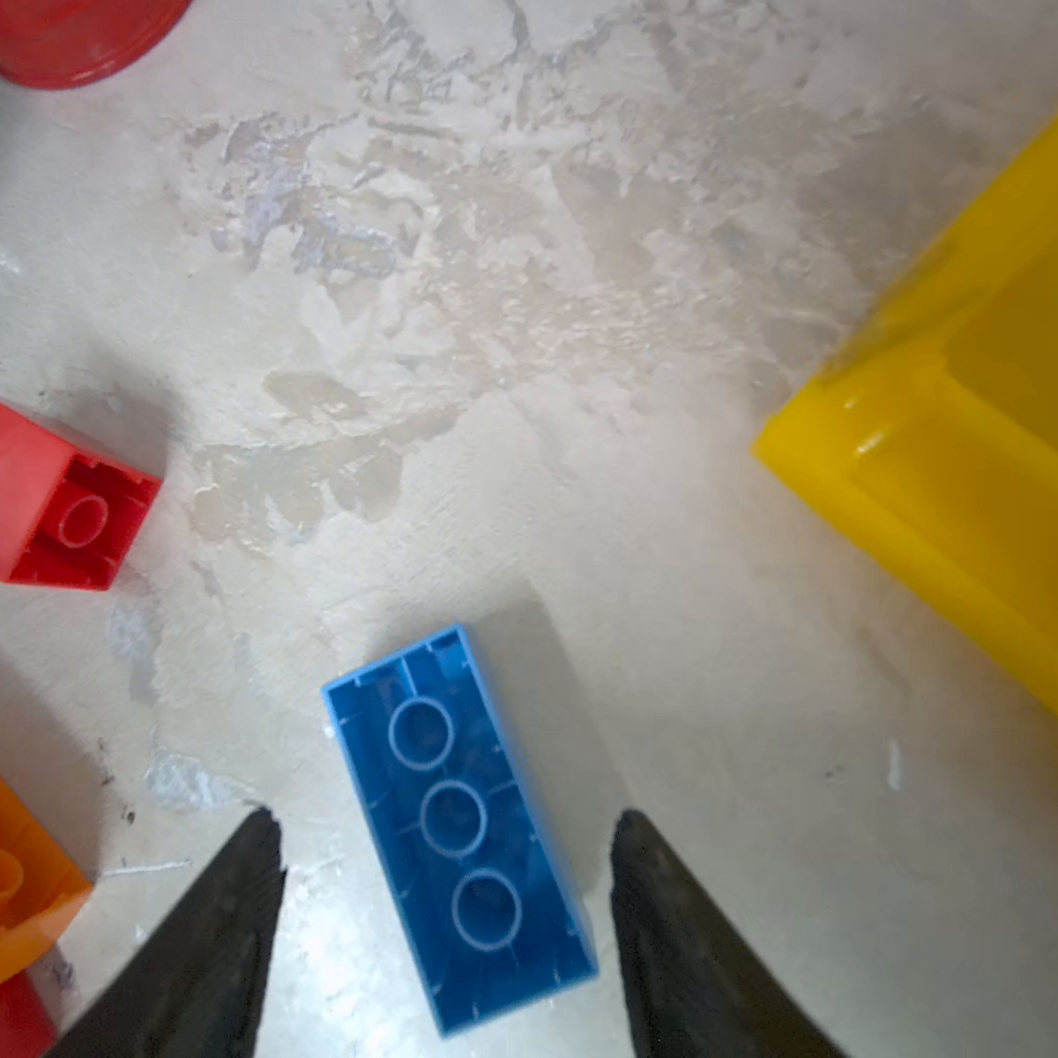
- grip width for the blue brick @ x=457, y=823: 0.034 metres
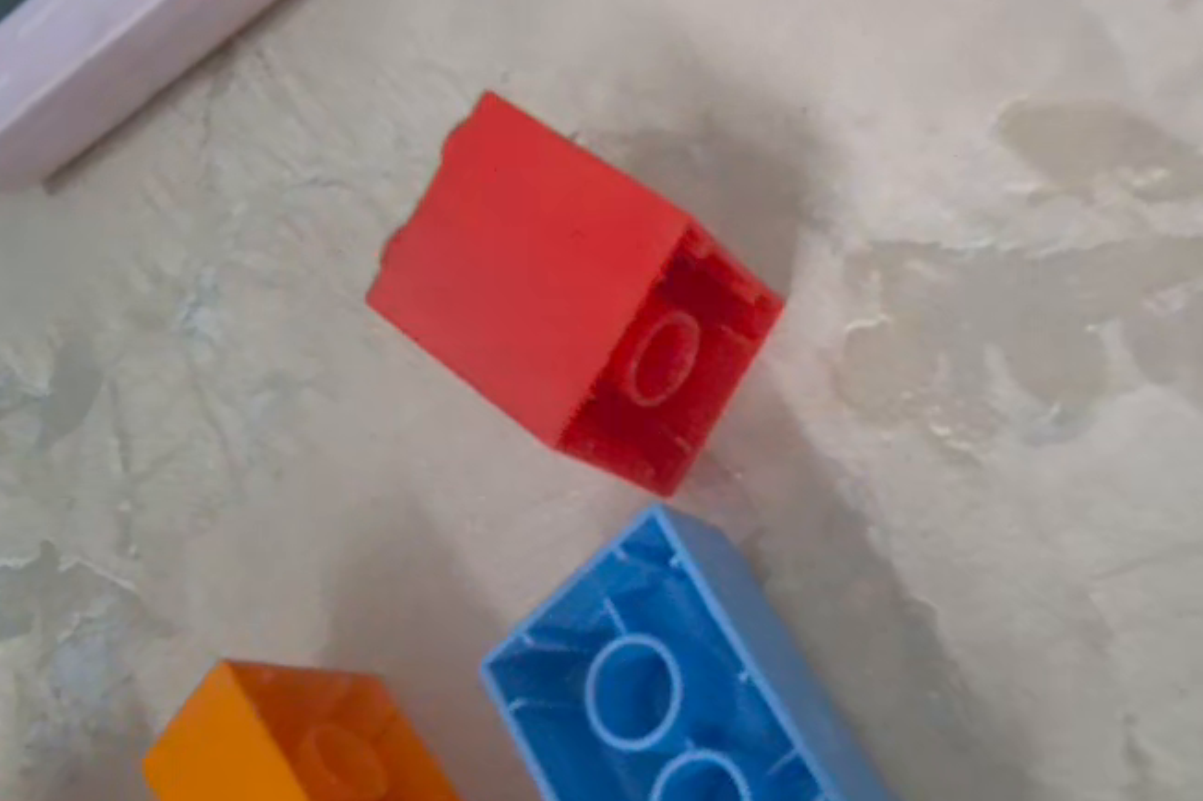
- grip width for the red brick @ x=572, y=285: 0.032 metres
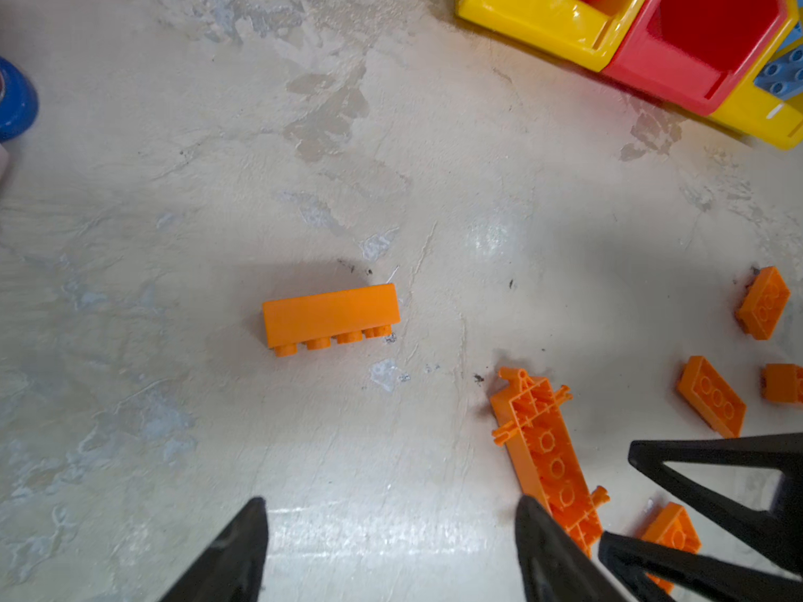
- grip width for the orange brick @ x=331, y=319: 0.022 metres
